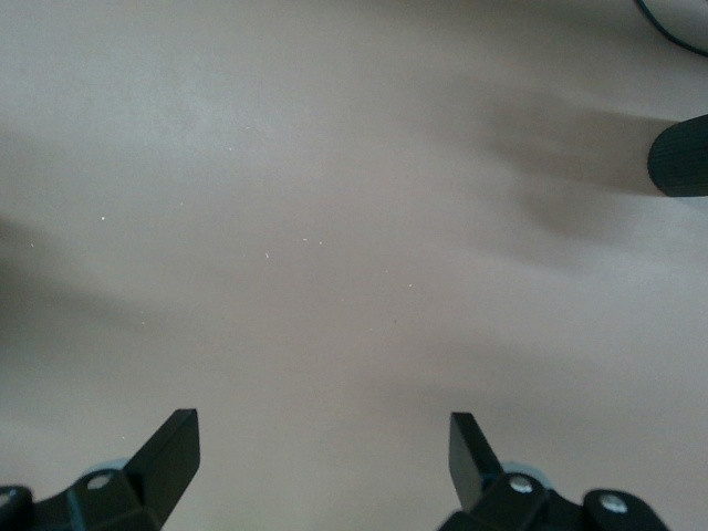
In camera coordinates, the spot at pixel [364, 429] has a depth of 59.9 centimeters.
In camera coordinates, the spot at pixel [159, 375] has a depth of 59.0 centimeters.
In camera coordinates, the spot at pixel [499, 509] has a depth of 9.6 centimeters.
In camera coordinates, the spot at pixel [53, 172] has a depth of 55.6 centimeters.
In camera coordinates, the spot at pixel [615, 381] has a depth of 59.0 centimeters.
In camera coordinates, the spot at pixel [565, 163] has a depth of 55.4 centimeters.
